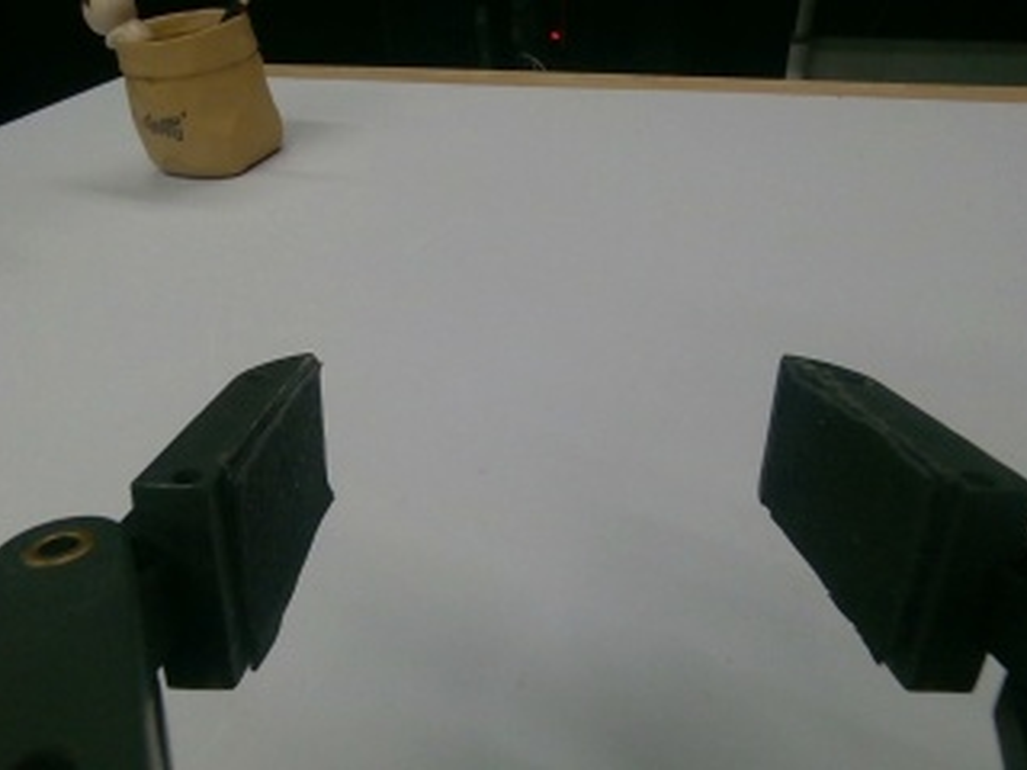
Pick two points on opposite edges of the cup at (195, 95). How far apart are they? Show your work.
Real size ≈ 7.9 cm
Edges: (134, 115), (265, 74)
Apparent size = √((265 - 134)² + (115 - 74)²) = 137 px
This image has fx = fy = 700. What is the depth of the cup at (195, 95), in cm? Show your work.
Depth = focal length × real size / apparent size = 700 × 7.9 / 137 = 40.4 cm
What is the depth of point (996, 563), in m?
0.074
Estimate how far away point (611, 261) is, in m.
0.281
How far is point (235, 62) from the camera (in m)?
0.382
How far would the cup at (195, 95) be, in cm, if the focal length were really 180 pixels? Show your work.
Depth = focal length × real size / apparent size = 180 × 7.9 / 137 = 10.4 cm
